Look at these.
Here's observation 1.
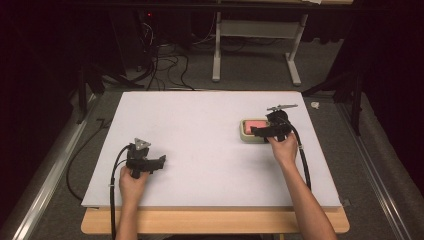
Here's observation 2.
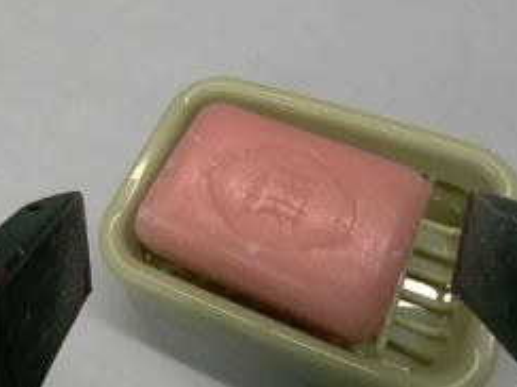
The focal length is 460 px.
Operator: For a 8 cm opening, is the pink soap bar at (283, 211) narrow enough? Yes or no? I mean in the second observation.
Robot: Yes.
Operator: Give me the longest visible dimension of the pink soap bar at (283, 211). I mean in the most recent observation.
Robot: 7.5 cm.
